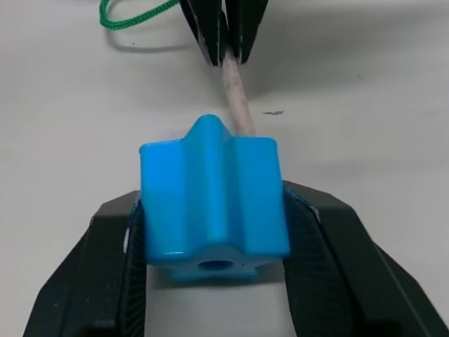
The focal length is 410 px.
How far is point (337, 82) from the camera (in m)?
0.117
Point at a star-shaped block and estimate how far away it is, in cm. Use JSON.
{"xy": [214, 200], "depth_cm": 7.7}
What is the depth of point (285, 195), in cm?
8.5
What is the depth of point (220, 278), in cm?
9.4
